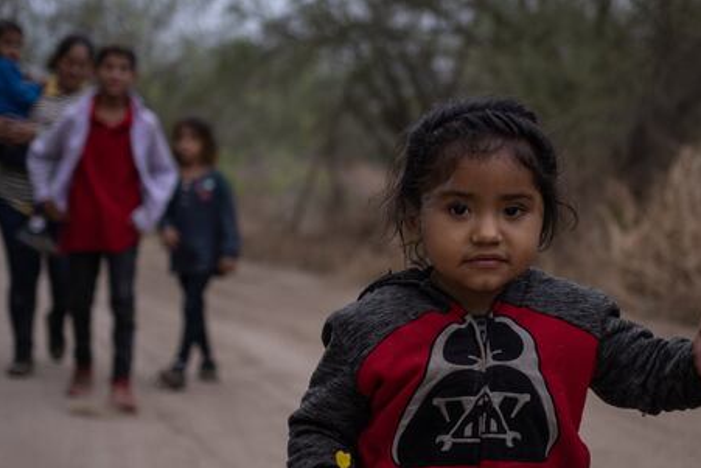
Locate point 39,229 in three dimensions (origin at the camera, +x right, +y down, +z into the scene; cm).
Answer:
(-194, -3, 633)

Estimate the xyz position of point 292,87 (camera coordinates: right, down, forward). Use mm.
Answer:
(-832, -2086, 14912)

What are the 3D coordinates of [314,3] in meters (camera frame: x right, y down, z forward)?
(-0.45, -2.83, 12.92)

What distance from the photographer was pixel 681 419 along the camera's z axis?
5394mm

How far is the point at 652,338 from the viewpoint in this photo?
215 cm

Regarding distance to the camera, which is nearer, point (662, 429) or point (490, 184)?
point (490, 184)

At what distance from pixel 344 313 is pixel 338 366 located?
0.11 metres

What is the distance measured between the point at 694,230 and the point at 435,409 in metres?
6.19

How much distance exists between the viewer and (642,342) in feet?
6.99

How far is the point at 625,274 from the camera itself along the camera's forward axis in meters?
8.24

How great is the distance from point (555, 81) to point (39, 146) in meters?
6.90

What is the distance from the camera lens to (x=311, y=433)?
2080 mm

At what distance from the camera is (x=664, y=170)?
1054 centimetres

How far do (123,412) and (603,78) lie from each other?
7235 mm

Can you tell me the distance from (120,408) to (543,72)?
7159mm

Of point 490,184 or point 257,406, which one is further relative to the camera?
point 257,406

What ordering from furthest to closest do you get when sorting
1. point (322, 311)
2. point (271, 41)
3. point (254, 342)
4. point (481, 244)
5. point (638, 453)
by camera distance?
point (271, 41)
point (322, 311)
point (254, 342)
point (638, 453)
point (481, 244)

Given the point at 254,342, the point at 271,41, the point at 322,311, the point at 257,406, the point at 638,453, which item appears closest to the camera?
the point at 638,453

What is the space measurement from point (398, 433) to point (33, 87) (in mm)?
5339

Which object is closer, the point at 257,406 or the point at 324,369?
the point at 324,369

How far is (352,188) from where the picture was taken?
16069 millimetres

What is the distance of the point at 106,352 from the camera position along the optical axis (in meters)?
7.46

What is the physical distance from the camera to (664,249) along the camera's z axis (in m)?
7.93
